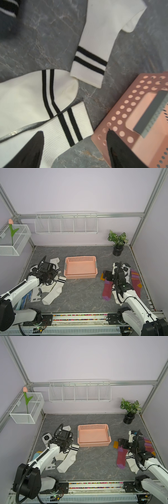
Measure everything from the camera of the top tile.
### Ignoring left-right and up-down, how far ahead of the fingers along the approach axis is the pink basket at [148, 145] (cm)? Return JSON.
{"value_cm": 12.0}

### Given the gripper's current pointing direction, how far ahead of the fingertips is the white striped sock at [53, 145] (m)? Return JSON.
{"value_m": 0.044}

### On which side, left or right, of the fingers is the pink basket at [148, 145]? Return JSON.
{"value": "right"}

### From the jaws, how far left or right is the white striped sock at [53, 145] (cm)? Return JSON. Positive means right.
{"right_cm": -3.6}

